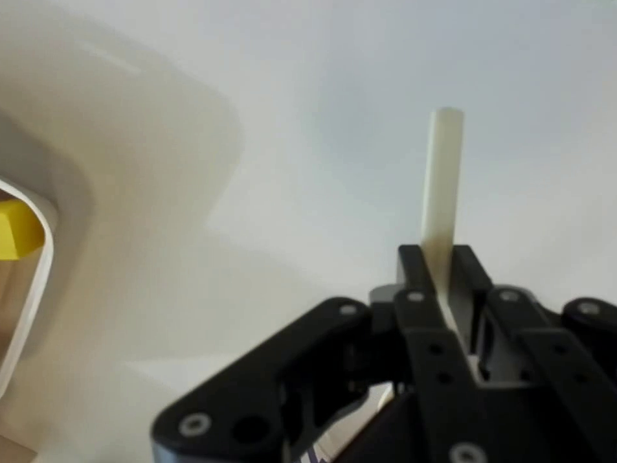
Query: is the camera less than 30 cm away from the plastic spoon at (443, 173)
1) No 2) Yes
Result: 2
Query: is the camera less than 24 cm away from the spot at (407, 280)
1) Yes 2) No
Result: 1
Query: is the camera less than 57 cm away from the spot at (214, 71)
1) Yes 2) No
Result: 1
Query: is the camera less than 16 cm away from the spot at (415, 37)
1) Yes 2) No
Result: 2
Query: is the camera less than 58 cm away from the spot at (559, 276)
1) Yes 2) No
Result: 1
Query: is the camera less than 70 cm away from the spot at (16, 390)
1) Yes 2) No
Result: 1
